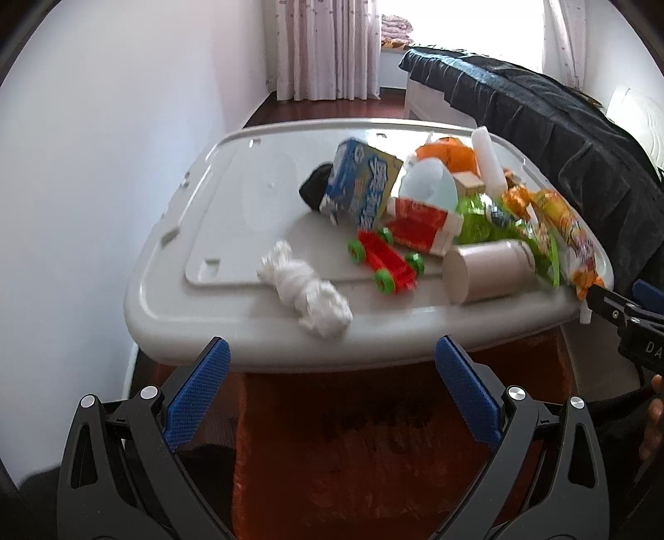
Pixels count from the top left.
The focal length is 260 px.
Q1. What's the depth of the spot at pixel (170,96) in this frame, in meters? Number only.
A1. 0.504

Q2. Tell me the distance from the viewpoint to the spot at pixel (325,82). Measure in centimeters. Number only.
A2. 156.2

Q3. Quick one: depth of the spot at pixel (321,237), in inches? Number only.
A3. 9.9

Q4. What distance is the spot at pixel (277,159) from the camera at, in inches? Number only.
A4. 14.0

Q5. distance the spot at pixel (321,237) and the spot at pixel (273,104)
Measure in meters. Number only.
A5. 1.961

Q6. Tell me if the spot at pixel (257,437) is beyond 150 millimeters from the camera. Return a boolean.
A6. true

